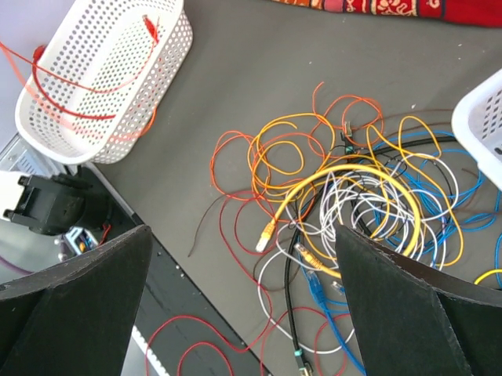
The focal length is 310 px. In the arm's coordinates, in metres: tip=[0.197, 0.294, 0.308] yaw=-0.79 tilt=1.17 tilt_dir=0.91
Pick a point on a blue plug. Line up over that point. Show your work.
Blue plug: pixel (314, 282)
Spot straight below the gripper: (308, 261)
Offset right in the picture ≈ 0.005 m
Offset up in the picture ≈ -0.026 m
Picture right, in the arm's axes = (cos(yaw), sin(yaw)) = (cos(-0.79), sin(-0.79)) = (0.704, -0.710)
Picture up, in the arm's axes = (-sin(yaw), cos(yaw)) = (0.710, 0.704)
Move = offset right * picture right + offset up * picture up = 0.005 * (0.704, -0.710) + (-0.026) * (0.710, 0.704) = (-0.015, -0.022) m
New position = tip + move = (0.197, 0.294) + (-0.015, -0.022) = (0.182, 0.272) m
Distance to move = sqrt((-0.015)^2 + (-0.022)^2) = 0.027 m
Lined up before moving (within 0.02 m)? 0.027 >= 0.02, so no
